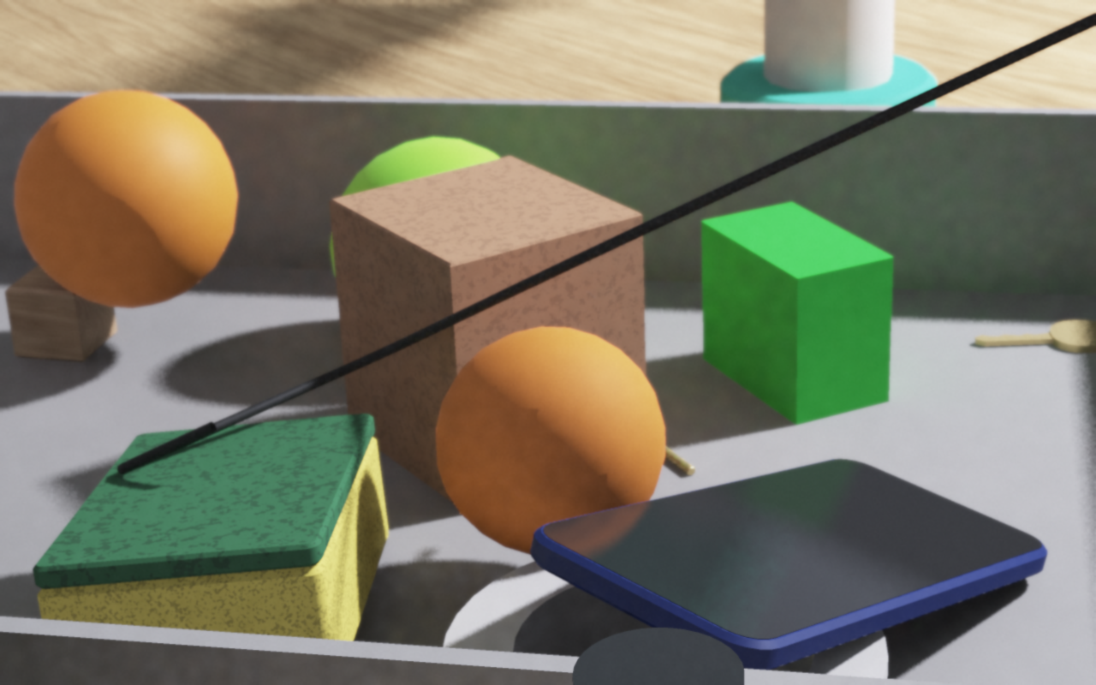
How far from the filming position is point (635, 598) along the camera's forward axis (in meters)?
0.481

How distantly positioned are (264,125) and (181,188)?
110 millimetres

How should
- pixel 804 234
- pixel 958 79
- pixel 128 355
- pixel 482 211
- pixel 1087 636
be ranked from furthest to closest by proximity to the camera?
pixel 128 355
pixel 804 234
pixel 482 211
pixel 1087 636
pixel 958 79

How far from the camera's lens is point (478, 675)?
418 mm

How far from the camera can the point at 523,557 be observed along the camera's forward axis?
0.603m

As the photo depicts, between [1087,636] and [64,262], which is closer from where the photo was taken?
[1087,636]

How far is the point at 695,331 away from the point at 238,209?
20.2 centimetres

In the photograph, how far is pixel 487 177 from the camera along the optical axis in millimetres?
669

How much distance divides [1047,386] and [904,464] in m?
0.080

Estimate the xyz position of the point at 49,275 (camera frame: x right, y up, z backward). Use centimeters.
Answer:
(-18.0, 2.4, -72.9)

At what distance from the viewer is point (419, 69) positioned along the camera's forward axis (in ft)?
3.652

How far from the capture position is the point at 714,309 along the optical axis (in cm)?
71.5

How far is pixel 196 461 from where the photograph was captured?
1.867ft

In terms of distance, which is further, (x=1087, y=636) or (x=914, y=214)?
(x=914, y=214)

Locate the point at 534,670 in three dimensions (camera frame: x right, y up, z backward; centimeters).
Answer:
(-0.3, -6.7, -41.5)

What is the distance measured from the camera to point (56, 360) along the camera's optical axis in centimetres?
75.4

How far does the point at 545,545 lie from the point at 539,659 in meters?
0.082
